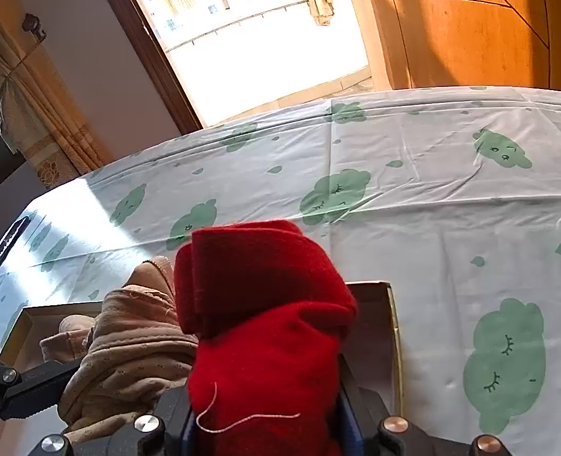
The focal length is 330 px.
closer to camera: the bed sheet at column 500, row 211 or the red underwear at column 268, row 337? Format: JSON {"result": "red underwear"}
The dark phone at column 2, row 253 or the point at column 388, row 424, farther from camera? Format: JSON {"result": "dark phone at column 2, row 253"}
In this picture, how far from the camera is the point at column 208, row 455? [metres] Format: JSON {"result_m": 0.069}
